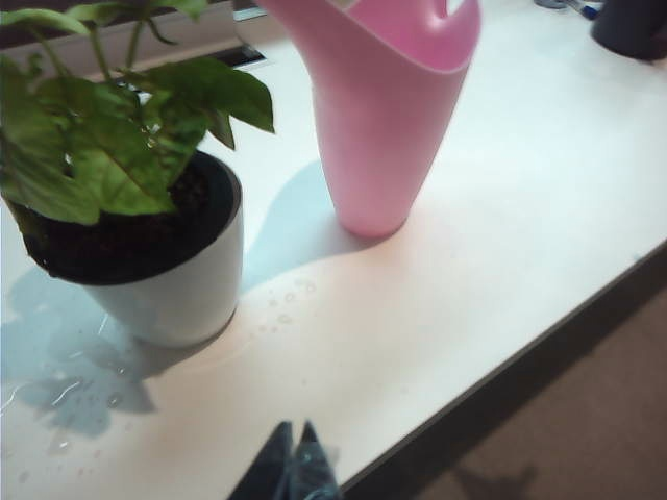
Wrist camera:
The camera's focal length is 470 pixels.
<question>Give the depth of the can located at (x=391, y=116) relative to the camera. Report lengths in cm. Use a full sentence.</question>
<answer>The can located at (x=391, y=116) appears at a camera distance of 34.4 centimeters.</answer>
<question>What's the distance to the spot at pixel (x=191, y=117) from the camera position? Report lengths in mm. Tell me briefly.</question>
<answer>The depth of the spot at pixel (x=191, y=117) is 263 millimeters.</answer>
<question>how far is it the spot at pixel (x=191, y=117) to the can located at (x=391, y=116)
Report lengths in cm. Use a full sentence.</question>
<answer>Taking depth into account, the spot at pixel (x=191, y=117) and the can located at (x=391, y=116) are 14.6 centimeters apart.</answer>
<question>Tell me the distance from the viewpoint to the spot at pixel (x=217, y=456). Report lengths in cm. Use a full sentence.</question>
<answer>Looking through the camera, the spot at pixel (x=217, y=456) is about 33.7 centimeters away.</answer>
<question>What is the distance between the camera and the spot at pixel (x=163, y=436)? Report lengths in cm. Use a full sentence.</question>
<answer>The range from the camera to the spot at pixel (x=163, y=436) is 34.6 centimeters.</answer>
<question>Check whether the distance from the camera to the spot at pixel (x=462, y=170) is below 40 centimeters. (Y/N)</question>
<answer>N.</answer>
